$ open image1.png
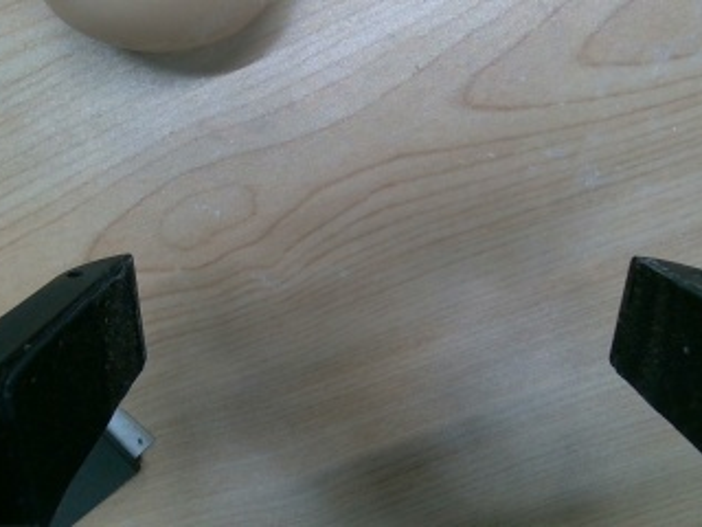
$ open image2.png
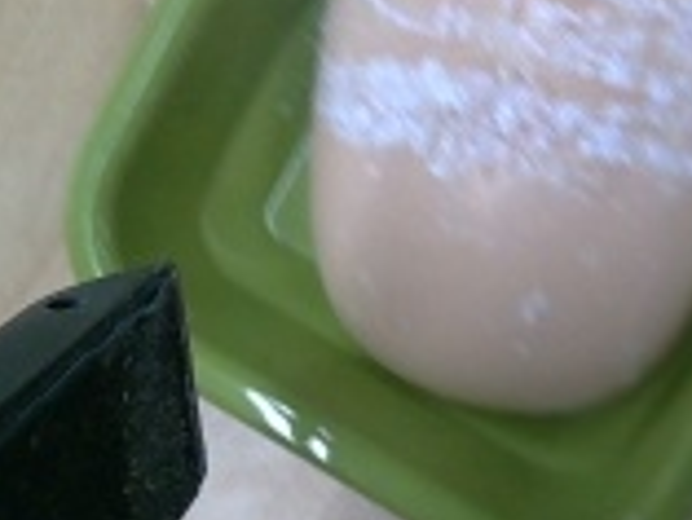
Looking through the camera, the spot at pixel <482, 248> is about 4 inches away.
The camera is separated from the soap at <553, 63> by 4 inches.
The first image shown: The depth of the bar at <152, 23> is 3 inches.
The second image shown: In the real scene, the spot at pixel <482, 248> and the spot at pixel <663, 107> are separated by 1 inch, point to point.
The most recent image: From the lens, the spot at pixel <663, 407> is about 5 inches away.
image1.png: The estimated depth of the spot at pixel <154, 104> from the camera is 4 inches.
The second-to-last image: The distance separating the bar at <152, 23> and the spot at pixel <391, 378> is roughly 4 inches.
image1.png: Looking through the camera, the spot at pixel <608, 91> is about 4 inches away.
